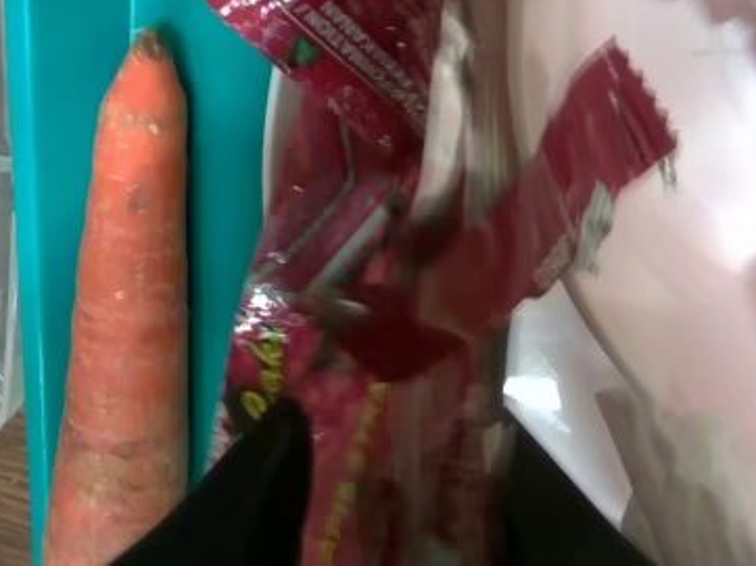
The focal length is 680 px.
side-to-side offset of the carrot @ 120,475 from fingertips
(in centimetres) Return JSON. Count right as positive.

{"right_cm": -5.3}

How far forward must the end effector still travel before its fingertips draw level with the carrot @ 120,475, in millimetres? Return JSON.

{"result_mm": 24}

